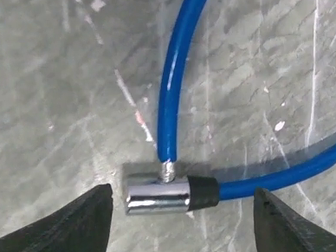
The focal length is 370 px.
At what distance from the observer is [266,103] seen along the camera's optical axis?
0.832 feet

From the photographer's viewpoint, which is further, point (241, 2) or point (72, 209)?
point (241, 2)

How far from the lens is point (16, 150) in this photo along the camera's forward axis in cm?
22.8

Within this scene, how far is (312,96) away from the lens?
10.24 inches

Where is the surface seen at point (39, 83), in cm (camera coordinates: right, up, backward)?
(-7.3, 2.4, -22.1)

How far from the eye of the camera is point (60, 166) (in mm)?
236

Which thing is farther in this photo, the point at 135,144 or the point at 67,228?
the point at 135,144

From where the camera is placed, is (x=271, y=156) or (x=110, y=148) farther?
(x=271, y=156)

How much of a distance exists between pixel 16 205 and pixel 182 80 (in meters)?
0.13

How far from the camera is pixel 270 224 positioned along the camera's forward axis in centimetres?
10.5

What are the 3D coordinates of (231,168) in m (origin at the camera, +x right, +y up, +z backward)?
(0.045, -0.030, -0.261)

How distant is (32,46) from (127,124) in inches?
2.73

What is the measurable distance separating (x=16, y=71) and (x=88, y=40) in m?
0.04

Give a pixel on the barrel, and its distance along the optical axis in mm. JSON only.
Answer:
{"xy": [158, 196], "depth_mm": 229}

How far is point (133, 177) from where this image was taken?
0.24m

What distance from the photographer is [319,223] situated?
0.29 meters

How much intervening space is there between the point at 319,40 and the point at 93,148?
16.7 centimetres

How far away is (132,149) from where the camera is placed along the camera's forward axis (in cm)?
24.2
